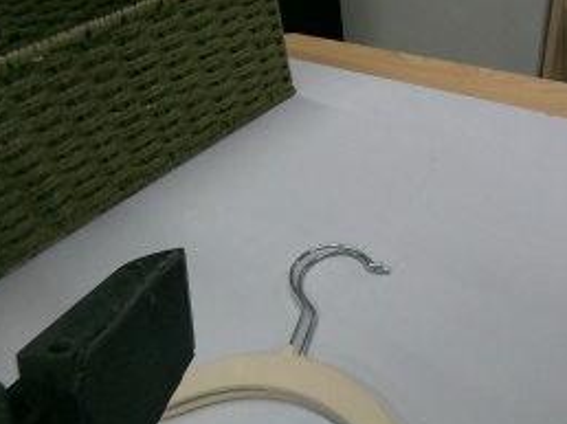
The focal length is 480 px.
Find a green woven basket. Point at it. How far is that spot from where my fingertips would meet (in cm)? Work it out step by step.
Where the fingertips would meet: at (384, 269), depth: about 11.2 cm
Green woven basket: at (45, 132), depth: about 30.5 cm
Ahead = object depth - fingertip depth = 30.5 - 11.2 = 19.3 cm
Right of the fingertips: about -20.3 cm
Down from the fingertips: about -7.6 cm
Total distance = sqrt(ahead^2 + right^2 + down^2) = sqrt(19.3^2 + (-20.3)^2 + (-7.6)^2) = 29.0 cm
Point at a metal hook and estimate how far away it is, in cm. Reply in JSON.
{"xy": [319, 253], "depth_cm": 29.6}
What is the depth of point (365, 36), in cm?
167.0
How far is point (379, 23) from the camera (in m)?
1.603
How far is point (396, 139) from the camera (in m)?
0.378
